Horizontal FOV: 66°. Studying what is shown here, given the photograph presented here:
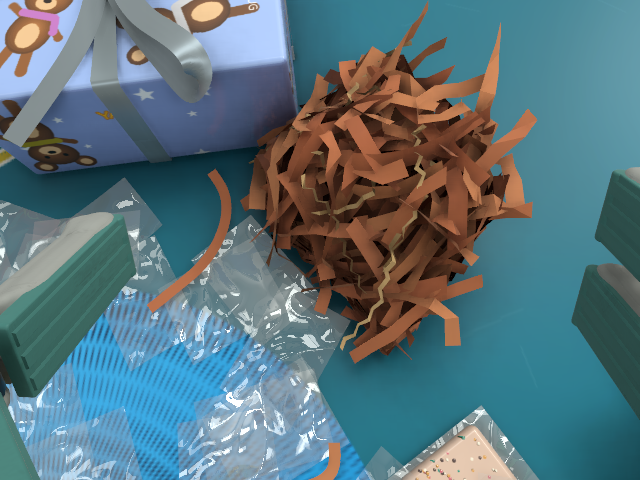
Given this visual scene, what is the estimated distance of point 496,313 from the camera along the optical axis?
0.24 meters

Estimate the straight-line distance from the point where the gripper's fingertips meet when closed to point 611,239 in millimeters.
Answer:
61

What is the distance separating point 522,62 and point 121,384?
285 millimetres

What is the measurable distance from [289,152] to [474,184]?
3.88 inches

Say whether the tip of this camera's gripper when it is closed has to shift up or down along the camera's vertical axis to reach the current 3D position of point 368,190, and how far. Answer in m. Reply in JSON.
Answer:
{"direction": "up", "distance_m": 0.023}

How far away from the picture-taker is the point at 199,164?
0.28m

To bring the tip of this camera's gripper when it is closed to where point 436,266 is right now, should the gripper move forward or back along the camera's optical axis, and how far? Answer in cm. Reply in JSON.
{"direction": "forward", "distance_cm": 6.8}

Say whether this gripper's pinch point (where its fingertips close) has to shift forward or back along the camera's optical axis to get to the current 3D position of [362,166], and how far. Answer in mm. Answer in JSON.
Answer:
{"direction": "forward", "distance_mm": 74}

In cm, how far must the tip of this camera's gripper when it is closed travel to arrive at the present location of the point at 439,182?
7.2

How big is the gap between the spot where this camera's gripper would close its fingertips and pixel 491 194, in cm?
8.4

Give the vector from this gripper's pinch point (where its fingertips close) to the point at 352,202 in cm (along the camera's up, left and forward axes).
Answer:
(1.8, -0.6, 8.8)

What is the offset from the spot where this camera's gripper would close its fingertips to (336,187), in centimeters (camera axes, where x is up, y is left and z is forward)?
(2.5, 0.2, 8.5)

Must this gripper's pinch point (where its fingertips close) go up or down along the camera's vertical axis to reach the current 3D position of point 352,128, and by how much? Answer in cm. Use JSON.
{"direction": "up", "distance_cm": 4.8}

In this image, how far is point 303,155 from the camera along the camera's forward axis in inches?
8.39

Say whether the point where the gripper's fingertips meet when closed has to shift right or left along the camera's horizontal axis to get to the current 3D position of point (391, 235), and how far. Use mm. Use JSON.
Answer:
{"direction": "right", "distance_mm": 21}

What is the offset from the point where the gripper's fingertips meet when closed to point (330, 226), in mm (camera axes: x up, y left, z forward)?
(8, 4, 86)

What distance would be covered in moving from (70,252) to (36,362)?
0.03 meters

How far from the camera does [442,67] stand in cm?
29.4

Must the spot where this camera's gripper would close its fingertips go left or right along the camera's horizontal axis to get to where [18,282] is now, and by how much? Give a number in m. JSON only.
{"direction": "left", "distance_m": 0.070}

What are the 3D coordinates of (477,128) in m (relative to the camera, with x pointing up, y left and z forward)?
(0.044, -0.062, 0.194)
